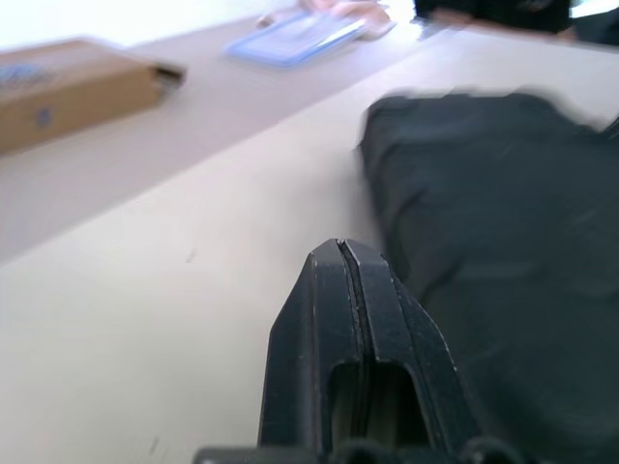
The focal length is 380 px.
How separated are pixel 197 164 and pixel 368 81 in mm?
225

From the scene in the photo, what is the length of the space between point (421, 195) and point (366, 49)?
0.39 meters

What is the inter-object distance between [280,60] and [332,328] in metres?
0.45

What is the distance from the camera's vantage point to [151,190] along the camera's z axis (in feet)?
0.85

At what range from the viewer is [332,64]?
457 mm

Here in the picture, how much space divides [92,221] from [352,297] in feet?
0.72

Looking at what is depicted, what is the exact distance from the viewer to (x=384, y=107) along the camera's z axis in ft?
0.81

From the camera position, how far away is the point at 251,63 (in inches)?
18.76

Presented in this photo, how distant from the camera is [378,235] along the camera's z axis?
0.20 meters

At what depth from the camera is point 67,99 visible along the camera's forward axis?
12.78 inches

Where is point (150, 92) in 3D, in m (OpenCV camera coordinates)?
(-0.156, -0.137, 0.367)

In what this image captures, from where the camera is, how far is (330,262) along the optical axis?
0.246 feet

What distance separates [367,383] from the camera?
60mm

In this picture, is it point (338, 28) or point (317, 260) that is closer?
point (317, 260)

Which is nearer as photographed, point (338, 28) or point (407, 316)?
point (407, 316)

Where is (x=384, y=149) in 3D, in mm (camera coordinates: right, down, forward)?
(41, -47, 213)
